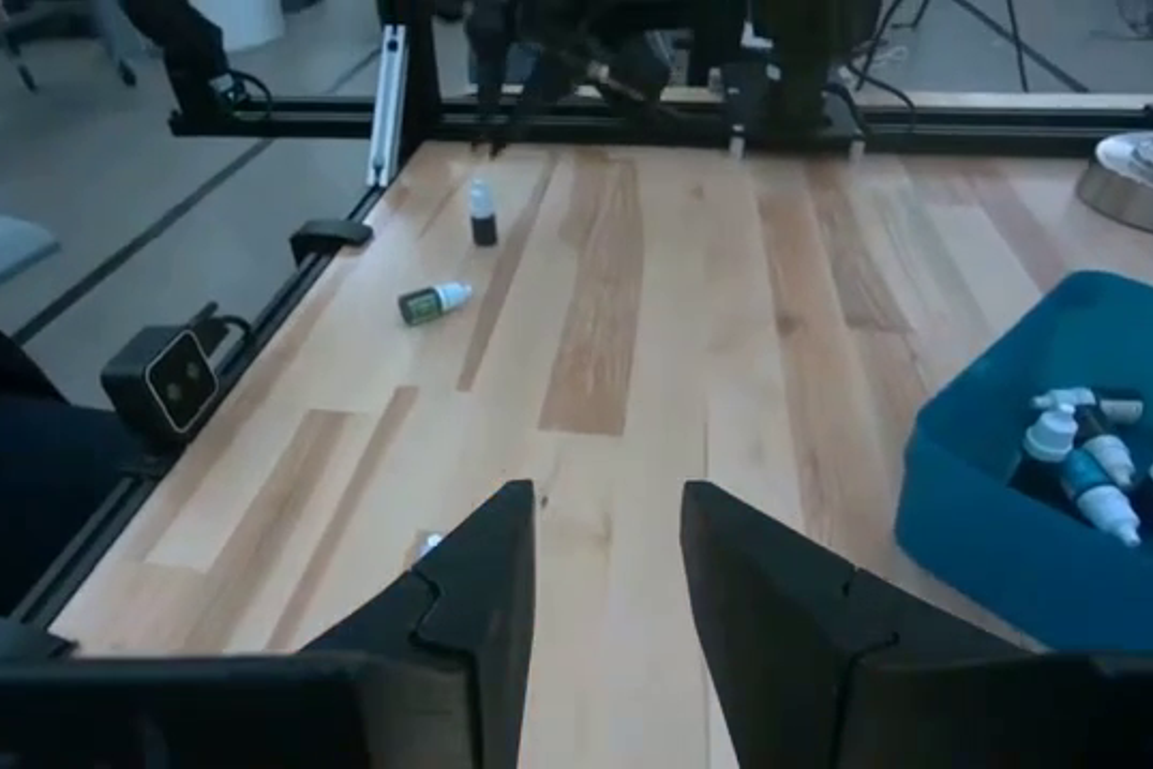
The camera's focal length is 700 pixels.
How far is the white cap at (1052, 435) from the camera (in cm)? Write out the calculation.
Physical size ≈ 2.4 cm
Edges: (1031, 457), (1072, 416)
Size in the image = √((1072 - 1031)² + (457 - 416)²) = 58 px
Depth = focal length × physical size / size in the image = 700 × 2.4 / 58 = 29.0 cm
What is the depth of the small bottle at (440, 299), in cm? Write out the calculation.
Physical size ≈ 4.9 cm
Edges: (400, 313), (470, 290)
Size in the image = √((470 - 400)² + (313 - 290)²) = 74 px
Depth = focal length × physical size / size in the image = 700 × 4.9 / 74 = 46.4 cm
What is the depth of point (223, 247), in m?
2.267
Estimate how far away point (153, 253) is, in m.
2.247
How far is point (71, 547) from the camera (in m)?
0.326
